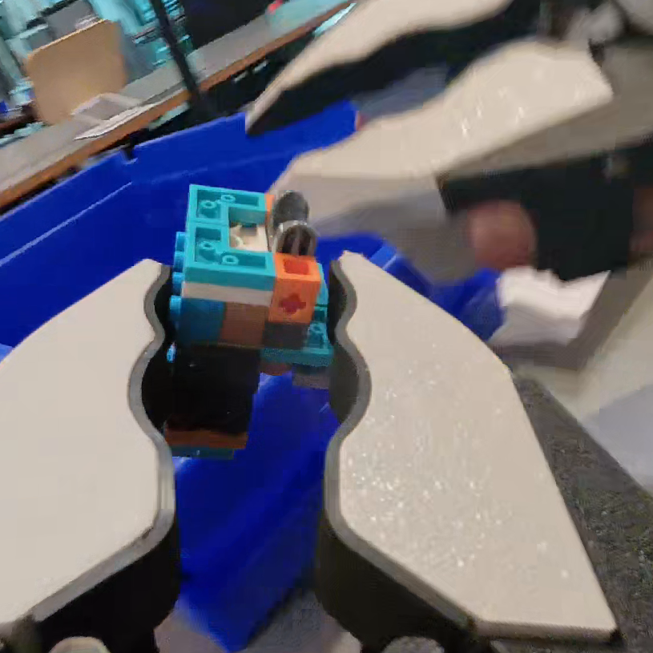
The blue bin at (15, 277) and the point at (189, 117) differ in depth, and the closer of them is the blue bin at (15, 277).
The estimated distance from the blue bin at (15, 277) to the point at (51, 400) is 36.8 cm.
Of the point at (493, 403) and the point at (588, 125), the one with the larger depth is the point at (588, 125).
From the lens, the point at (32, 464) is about 7.6 cm away.
